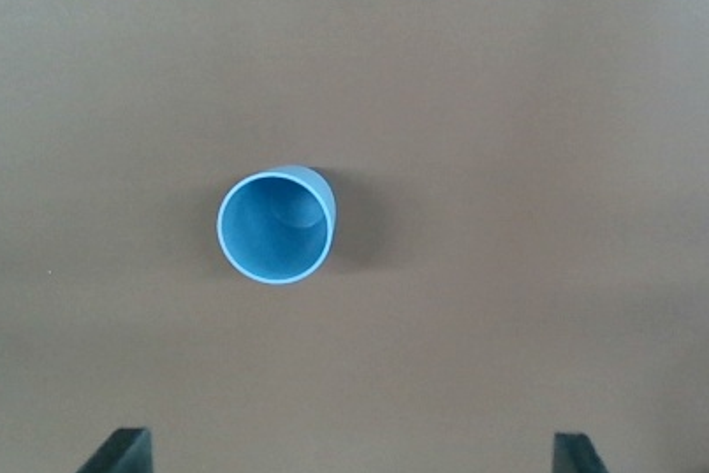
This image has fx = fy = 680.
Prompt: How far must the arm move sideways so the gripper is aligned with the darker blue cup at (277, 227)? No need to be exact.
Response: 89 mm to the left

